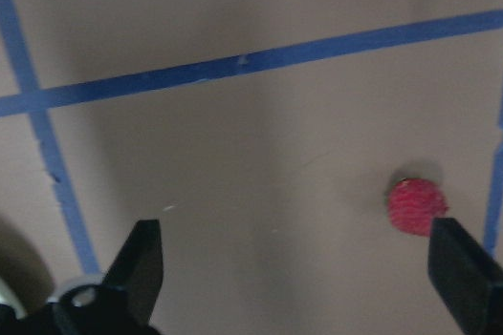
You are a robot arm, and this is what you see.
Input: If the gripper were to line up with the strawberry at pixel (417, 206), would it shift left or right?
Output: right
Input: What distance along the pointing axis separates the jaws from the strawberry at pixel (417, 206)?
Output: 71 mm
